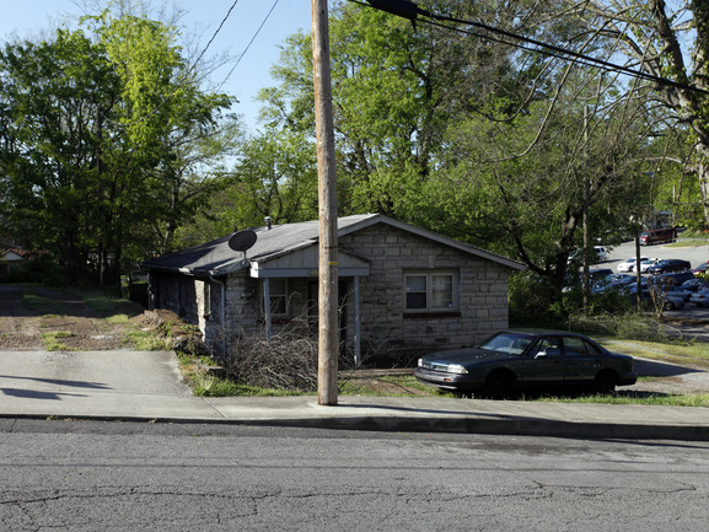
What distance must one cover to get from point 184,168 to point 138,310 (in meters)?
20.4

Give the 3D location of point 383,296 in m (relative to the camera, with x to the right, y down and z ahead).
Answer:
(0.83, 0.86, 19.27)

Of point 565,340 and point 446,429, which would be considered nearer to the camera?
point 446,429

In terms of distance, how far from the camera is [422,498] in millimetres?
6310

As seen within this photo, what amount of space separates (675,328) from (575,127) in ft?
47.5

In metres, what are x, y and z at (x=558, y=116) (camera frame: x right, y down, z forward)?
(5.98, -4.39, 20.26)

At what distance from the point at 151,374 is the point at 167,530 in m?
6.83

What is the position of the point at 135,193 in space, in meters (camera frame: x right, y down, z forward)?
(-10.39, -3.44, 32.44)

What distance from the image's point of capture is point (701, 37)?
13402mm

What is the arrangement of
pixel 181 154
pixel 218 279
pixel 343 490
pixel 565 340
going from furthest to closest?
1. pixel 181 154
2. pixel 218 279
3. pixel 565 340
4. pixel 343 490

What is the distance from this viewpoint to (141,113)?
31.2m

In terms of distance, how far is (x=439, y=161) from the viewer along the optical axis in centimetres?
3383

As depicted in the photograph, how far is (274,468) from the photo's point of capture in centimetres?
683

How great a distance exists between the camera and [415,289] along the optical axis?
19.7 m

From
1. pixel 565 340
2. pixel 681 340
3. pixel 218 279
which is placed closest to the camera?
pixel 565 340

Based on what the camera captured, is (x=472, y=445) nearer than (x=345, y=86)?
Yes

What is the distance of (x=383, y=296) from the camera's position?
759 inches

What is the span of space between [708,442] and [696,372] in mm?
9328

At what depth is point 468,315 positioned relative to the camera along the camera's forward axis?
66.2 ft

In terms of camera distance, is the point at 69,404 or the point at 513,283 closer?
the point at 69,404

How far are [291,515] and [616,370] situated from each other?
10.8 meters

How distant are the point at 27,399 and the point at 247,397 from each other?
9.91ft

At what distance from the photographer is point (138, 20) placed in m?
35.1
